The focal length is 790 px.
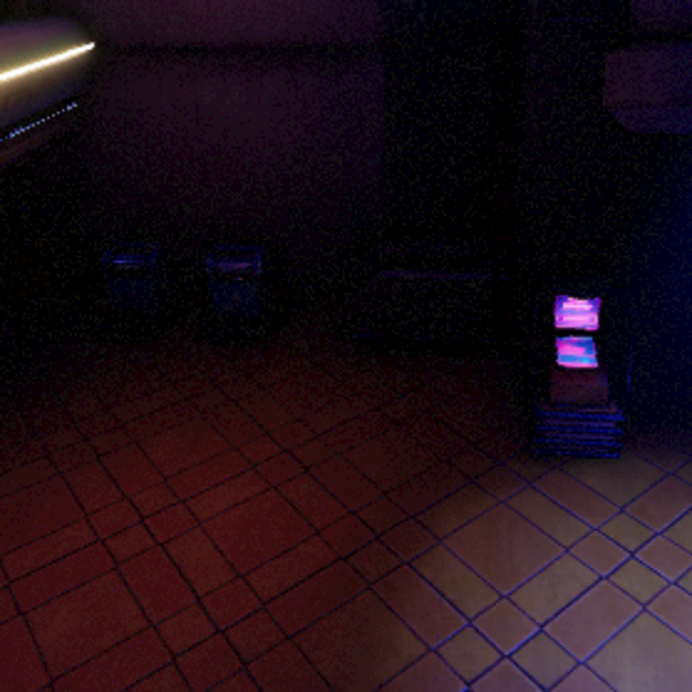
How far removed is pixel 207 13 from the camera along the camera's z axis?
1107 cm

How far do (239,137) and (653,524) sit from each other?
777cm

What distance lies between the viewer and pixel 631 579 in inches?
313

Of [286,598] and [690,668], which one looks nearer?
[690,668]

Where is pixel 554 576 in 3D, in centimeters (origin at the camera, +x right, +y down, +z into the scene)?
(200, 209, 804)

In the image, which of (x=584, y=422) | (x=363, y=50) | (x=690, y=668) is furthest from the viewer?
(x=363, y=50)

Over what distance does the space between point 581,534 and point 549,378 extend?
172 cm

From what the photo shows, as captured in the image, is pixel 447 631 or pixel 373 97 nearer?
pixel 447 631

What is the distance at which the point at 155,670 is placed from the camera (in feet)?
24.5

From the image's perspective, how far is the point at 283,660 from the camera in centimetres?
747

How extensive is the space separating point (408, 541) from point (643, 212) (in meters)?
4.50

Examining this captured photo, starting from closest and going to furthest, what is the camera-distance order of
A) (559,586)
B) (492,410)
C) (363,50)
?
(559,586)
(492,410)
(363,50)

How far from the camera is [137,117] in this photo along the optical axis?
39.7 ft

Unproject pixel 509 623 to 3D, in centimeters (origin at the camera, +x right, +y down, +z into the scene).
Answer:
(148, 236, 763)

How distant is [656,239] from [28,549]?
7553mm

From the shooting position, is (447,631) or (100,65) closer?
(447,631)

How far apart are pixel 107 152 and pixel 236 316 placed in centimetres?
337

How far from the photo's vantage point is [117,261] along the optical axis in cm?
1230

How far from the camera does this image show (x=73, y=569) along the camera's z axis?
849 cm

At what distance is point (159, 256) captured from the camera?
12305mm

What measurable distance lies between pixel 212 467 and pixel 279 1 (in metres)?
6.42

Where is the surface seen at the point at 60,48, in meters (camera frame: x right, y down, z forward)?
(-3.99, -4.20, 10.69)

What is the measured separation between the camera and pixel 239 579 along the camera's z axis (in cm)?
826
